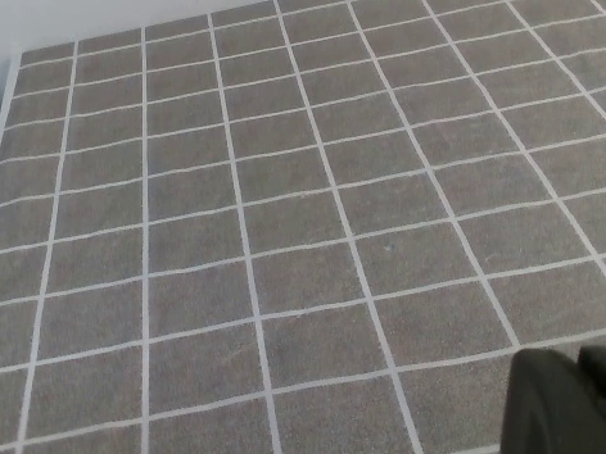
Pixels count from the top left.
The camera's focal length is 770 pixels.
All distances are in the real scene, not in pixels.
Pixel 171,228 lies at a distance from pixel 8,136 of about 17 centimeters.
Along the camera's viewing axis, pixel 506,221 is 39 centimeters out.
The distance separating pixel 543,27 and pixel 229,402 is roughly 35 centimeters.
Looking at pixel 229,402 and pixel 171,228, the one further back is pixel 171,228.
